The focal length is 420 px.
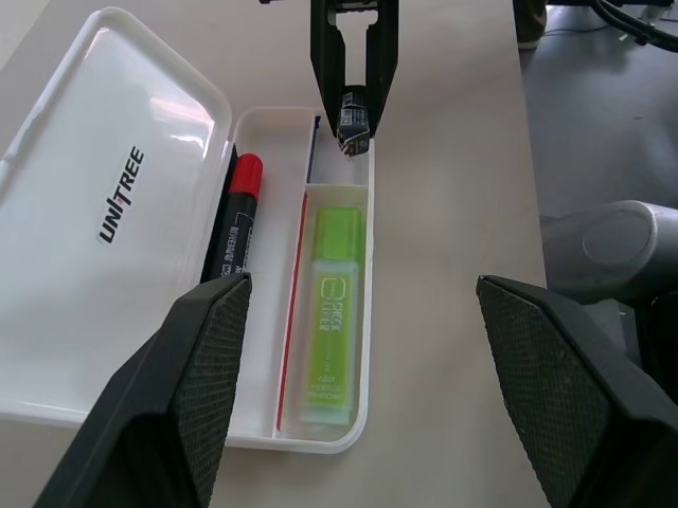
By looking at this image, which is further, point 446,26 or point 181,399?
point 446,26

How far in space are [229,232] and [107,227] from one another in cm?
5.8

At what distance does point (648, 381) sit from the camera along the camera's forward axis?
0.06 meters

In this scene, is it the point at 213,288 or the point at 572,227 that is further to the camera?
the point at 572,227

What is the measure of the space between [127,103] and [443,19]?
250 mm

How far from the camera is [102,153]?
18.7 cm

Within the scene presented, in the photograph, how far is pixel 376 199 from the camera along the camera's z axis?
24.9 centimetres

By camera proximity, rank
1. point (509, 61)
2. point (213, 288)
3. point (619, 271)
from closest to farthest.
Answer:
point (213, 288) → point (509, 61) → point (619, 271)

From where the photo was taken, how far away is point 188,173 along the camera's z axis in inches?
9.00

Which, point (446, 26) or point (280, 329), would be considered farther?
point (446, 26)

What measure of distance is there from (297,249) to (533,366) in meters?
0.16

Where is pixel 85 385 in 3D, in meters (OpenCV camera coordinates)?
(-0.099, 0.051, 0.161)

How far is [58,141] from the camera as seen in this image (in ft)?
0.56

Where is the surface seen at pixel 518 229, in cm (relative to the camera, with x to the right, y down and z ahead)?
(10.1, -1.5, 23.5)

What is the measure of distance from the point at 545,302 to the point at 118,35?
23.1cm

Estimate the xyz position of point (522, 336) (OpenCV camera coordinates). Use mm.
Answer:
(36, 16, 82)

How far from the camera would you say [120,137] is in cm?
19.7

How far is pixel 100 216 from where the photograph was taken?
18.1 cm

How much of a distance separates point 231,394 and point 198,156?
18.3cm

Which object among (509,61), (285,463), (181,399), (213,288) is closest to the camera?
(181,399)

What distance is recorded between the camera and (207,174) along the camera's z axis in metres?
0.24

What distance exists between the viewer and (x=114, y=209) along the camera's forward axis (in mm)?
188

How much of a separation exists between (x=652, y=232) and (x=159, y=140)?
43.3 centimetres
